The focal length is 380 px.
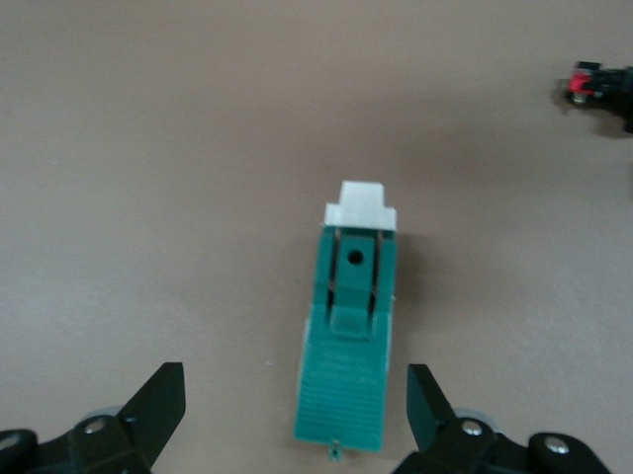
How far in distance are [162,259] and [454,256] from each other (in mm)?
192

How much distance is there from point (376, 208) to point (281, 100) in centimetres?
15.2

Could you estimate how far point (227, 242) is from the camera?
0.848ft

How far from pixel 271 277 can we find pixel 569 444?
18.0 cm

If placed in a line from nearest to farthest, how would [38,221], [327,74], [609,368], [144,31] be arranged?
1. [609,368]
2. [38,221]
3. [327,74]
4. [144,31]

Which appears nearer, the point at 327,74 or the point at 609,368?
the point at 609,368

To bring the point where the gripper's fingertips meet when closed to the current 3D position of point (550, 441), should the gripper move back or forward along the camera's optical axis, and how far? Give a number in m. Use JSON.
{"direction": "back", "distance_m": 0.067}

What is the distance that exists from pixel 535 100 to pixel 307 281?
8.94 inches

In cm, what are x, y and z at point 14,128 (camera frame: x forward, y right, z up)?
(30.9, -24.8, 9.1)

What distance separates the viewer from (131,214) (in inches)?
10.67

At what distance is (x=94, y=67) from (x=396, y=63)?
0.856ft

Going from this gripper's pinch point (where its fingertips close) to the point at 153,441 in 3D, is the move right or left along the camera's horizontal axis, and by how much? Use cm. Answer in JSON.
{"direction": "left", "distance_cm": 4.3}

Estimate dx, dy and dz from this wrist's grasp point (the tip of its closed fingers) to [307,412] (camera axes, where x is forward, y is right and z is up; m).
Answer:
(0.022, 0.004, -0.021)

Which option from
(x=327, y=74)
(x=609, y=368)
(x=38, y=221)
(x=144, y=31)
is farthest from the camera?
(x=144, y=31)

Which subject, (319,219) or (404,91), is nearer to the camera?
(319,219)

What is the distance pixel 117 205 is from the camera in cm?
27.5

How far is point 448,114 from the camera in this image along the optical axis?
0.29m

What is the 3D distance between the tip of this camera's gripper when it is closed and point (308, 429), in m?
0.04

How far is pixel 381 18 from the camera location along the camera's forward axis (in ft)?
1.11

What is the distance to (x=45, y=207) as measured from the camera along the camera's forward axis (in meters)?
0.28

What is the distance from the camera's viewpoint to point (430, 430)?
0.12 m

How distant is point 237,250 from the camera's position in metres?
0.26

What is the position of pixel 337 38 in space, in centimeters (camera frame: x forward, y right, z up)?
(33.2, 1.6, 17.7)

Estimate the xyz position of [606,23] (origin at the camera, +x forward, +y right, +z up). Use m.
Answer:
(0.322, 0.243, 0.185)

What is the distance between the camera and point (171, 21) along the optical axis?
1.153ft

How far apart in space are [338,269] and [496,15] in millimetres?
292
